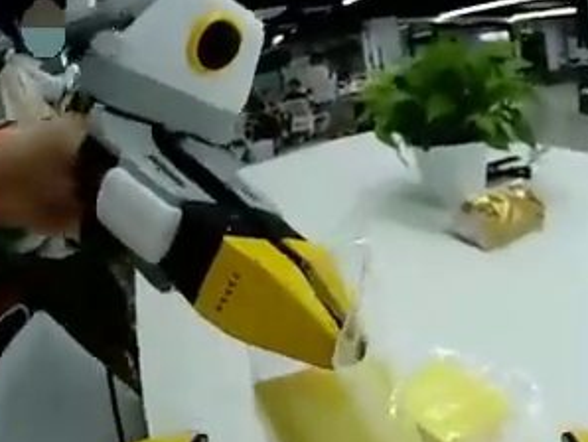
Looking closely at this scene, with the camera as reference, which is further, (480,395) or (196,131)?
(480,395)

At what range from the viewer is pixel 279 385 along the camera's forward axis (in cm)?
13.2

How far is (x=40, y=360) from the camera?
363 millimetres

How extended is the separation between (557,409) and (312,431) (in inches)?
11.16

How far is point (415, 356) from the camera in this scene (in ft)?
1.359

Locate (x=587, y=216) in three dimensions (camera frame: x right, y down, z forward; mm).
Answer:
(514, -18, 608)

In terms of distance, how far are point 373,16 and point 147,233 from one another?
6192 millimetres

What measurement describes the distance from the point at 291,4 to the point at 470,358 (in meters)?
6.181

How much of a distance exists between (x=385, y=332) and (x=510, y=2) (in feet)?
19.270

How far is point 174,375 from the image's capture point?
0.499m

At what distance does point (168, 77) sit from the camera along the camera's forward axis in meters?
0.165

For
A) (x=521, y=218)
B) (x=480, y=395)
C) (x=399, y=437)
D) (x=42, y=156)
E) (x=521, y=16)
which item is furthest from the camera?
(x=521, y=16)

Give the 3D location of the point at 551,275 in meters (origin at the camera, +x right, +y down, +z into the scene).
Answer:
(0.340, 0.069, 0.475)

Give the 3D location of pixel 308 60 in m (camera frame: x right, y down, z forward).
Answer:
(0.136, -2.347, 5.792)

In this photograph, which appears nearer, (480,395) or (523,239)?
(480,395)

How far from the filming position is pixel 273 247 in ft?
0.440

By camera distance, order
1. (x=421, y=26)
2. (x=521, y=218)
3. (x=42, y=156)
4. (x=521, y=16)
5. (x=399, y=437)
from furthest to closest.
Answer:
(x=421, y=26) > (x=521, y=16) > (x=521, y=218) > (x=42, y=156) > (x=399, y=437)

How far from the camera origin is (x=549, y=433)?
0.259m

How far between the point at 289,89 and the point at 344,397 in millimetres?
5926

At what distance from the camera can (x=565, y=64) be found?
4.391 m

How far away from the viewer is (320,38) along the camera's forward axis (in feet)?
18.694

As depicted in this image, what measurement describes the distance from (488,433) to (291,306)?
246mm

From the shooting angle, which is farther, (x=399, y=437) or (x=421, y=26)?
(x=421, y=26)
